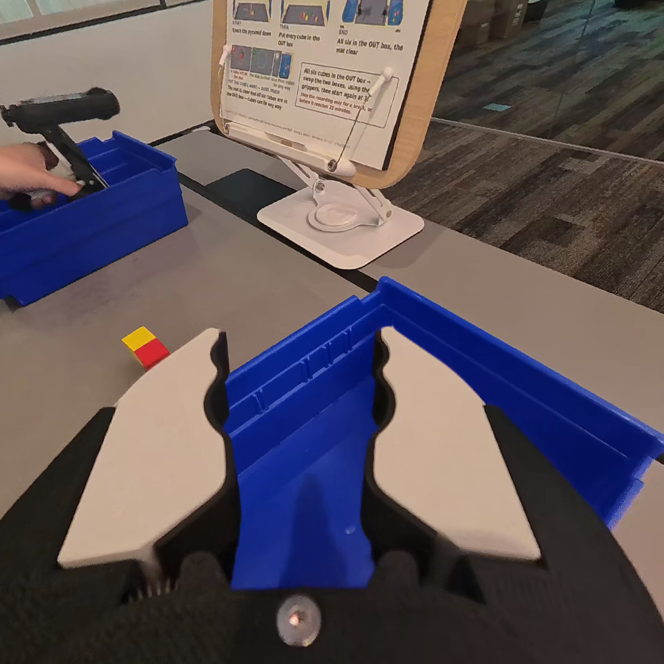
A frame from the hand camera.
**Which is the more distant of the point at (x=294, y=89) and the stand at (x=342, y=209)?**
the stand at (x=342, y=209)

**Who is nearer to the camera, the point at (x=575, y=166) or the grey table at (x=242, y=269)?**
the grey table at (x=242, y=269)

**So how far away from us is the point at (x=411, y=402) in this picture?**
9.4 centimeters

**Of the point at (x=425, y=104) and the point at (x=480, y=227), which one is farther from the camera?**
the point at (x=480, y=227)

**The point at (x=655, y=95) or the point at (x=472, y=358): which one is nearer the camera?**
the point at (x=472, y=358)

**Measure how far the stand at (x=342, y=209) and the grey table at (x=242, y=269) are from each other.**
18.3 centimeters

